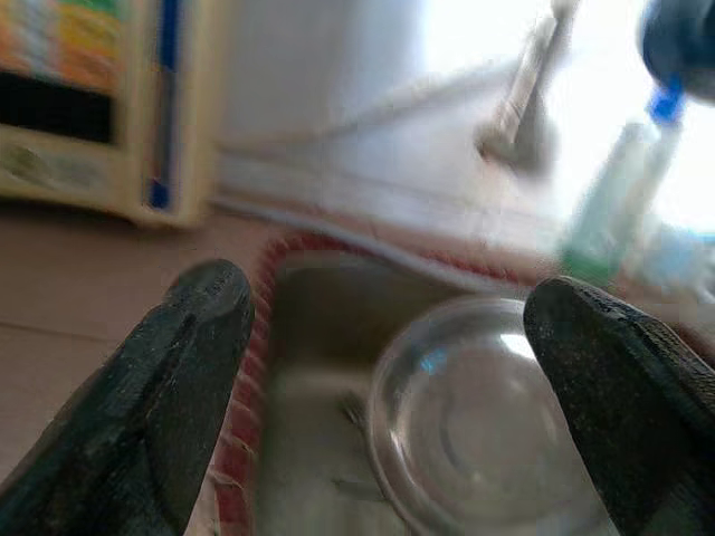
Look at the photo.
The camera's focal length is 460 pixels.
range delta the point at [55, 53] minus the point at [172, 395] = 184 millimetres
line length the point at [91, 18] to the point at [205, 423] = 262 millimetres
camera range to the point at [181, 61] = 262 millimetres
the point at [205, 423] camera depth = 76 millimetres
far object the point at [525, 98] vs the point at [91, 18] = the point at [525, 98]
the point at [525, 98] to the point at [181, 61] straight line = 328 millimetres
